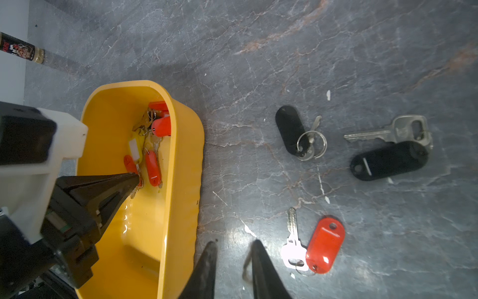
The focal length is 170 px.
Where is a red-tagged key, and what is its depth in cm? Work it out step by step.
Position in the image: (329, 234)
Opposite edges: (313, 271), (336, 220)
Span in the image = √((336 − 313)² + (271 − 220)²) = 56 px
Physical span ≈ 4.9 cm
Distance from the camera = focal length × physical span / span in the image = 170 × 4.9 / 56 = 14.9 cm
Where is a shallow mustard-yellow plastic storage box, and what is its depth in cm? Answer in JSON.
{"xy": [145, 247], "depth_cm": 24.9}
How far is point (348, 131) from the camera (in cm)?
14.8
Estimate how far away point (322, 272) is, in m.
0.151
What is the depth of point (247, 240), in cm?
18.5
